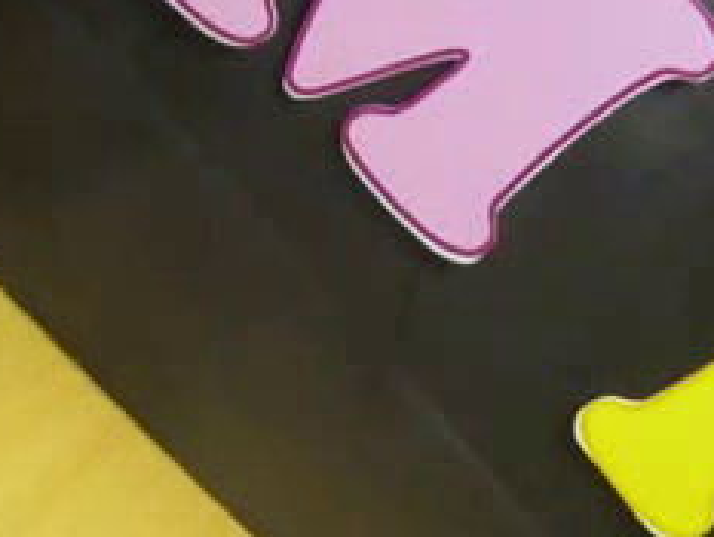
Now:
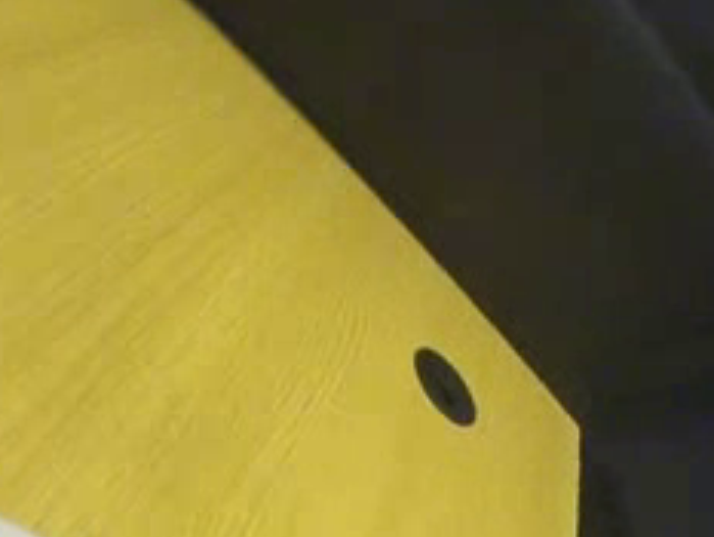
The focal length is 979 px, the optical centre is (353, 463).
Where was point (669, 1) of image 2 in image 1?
[470, 414]
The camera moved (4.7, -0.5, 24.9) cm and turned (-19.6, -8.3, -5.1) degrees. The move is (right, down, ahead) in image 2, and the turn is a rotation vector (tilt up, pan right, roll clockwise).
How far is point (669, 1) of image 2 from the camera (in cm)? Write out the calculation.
Match in image 1: (470, 414)
Lens distortion: too large to triangulate
Estimated depth ≈ 46.3 cm
